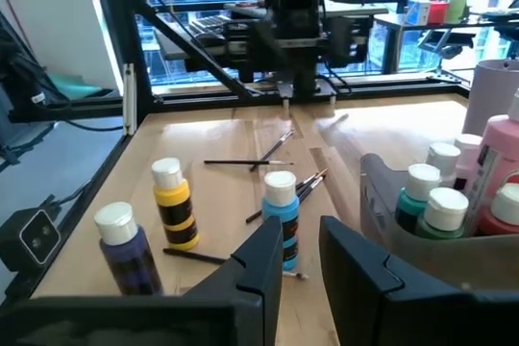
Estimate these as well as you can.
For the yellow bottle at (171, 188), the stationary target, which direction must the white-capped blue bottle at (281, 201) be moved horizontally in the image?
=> Left.
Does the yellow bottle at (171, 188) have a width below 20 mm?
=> Nope.
